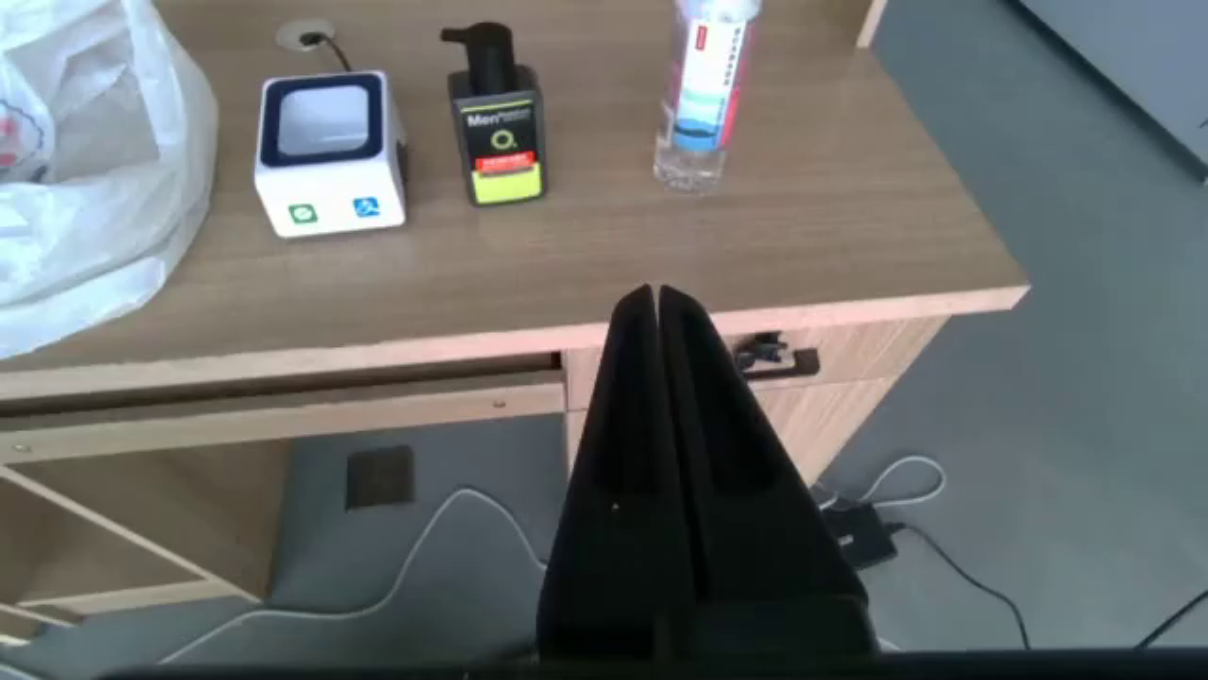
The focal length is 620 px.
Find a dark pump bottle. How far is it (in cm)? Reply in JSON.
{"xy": [493, 91], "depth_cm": 41.9}
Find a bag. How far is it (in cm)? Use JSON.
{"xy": [106, 97], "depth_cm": 53.8}
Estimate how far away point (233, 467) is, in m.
0.959
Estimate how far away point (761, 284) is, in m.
0.474
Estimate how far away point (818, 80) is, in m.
0.641
